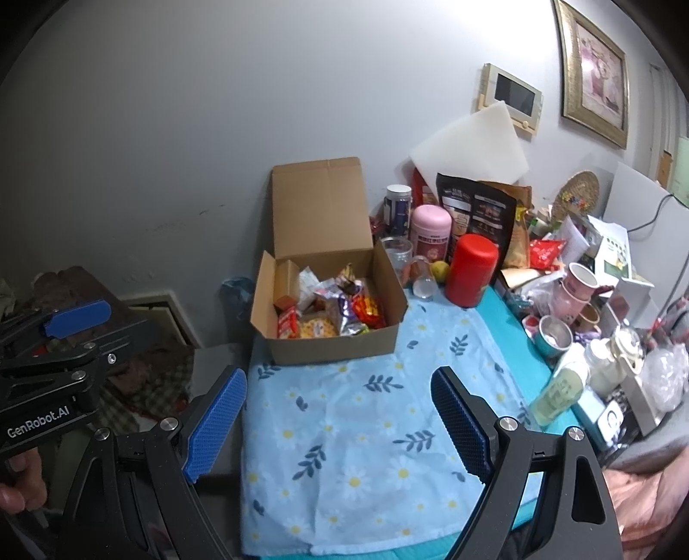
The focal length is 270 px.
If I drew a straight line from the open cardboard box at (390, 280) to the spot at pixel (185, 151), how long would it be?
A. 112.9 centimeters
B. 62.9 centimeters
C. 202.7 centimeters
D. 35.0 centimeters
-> B. 62.9 centimeters
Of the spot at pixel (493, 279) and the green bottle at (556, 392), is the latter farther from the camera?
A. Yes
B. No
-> B. No
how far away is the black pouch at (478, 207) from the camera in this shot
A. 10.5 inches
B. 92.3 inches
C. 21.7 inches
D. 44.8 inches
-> C. 21.7 inches
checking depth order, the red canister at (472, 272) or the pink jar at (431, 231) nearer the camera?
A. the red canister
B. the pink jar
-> A. the red canister
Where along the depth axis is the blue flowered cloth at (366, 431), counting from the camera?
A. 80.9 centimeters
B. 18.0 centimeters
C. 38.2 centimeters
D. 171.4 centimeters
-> C. 38.2 centimeters
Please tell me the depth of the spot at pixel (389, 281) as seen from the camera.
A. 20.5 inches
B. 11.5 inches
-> A. 20.5 inches
